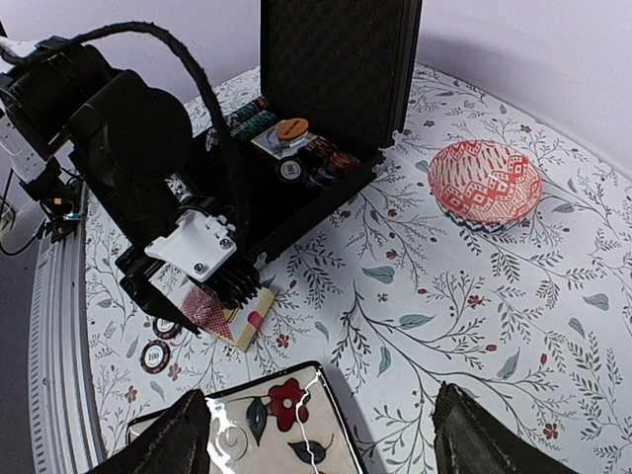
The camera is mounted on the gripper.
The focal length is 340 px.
<question>Tell me the distance from the camera to the bowl at (485,184). Tell me briefly.</question>
<answer>I'd say 344 mm.</answer>
<question>need distance the spot at (254,369) to the bowl at (485,184)
Tell me briefly.</question>
<answer>Close to 311 mm.</answer>
<question>Say the depth of the spot at (348,46). Tell me briefly.</question>
<answer>Somewhere near 380 mm.</answer>
<question>Which is closer to where the photo was taken from, the spot at (501,427) or the spot at (524,435)? Tell me briefly.</question>
<answer>The spot at (501,427) sits closer.</answer>
<question>Which is further into the scene, the spot at (254,369) or the spot at (462,102)? Tell me briefly.</question>
<answer>The spot at (462,102) is the more distant one.</answer>
<question>Determine whether the spot at (85,448) or the spot at (583,401) is closer to the camera. Tell me briefly.</question>
<answer>It's the spot at (583,401).</answer>
<question>Give the 3D distance separating the spot at (501,427) and the spot at (85,448). Tell me briefly.</question>
<answer>~412 mm</answer>
<question>Estimate how far the spot at (583,401) lies from the spot at (462,102) in the physical scene. Tell me briefly.</question>
<answer>About 446 mm apart.</answer>
